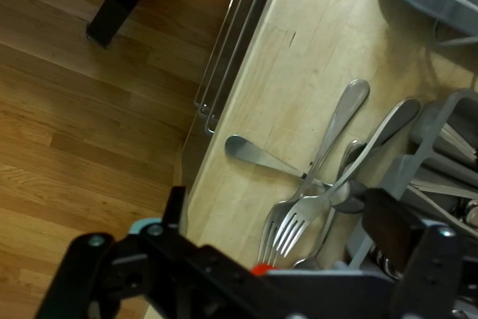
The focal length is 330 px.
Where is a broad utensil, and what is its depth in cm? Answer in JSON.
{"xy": [356, 91], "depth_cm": 30.6}
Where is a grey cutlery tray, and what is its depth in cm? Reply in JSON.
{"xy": [466, 110], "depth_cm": 30.0}
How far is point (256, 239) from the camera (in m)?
0.34
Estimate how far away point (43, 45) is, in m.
1.09
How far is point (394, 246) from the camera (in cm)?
13.3
